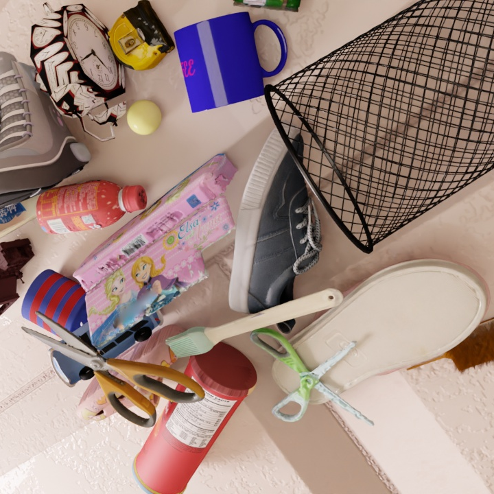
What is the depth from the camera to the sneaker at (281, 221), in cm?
67.9
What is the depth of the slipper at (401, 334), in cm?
69.1
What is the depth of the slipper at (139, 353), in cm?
82.4
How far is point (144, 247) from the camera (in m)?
0.685
